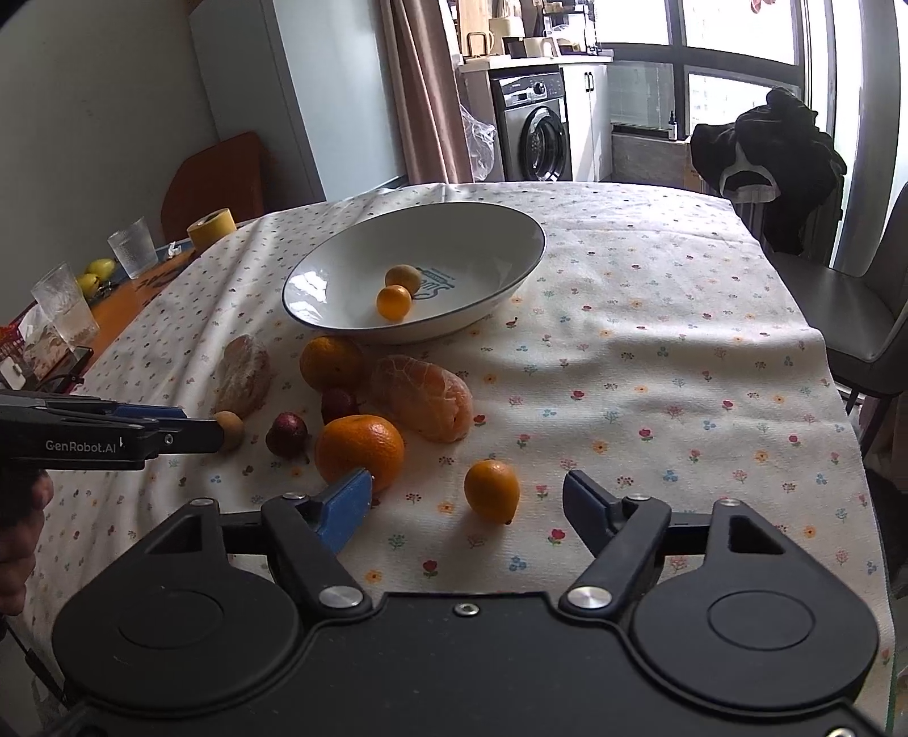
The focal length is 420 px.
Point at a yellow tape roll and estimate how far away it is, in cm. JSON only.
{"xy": [206, 231], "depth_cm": 55.7}
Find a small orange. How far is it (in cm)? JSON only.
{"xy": [357, 441], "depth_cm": 18.8}
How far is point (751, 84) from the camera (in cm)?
165.7
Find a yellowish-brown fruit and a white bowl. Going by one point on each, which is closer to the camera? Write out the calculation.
Yellowish-brown fruit: at (408, 277), depth ≈ 31.7 cm
White bowl: at (474, 251), depth ≈ 35.8 cm
Comparison: 31.7 < 35.8
Closer: yellowish-brown fruit
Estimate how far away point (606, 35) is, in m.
1.996
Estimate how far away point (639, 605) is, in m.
0.052
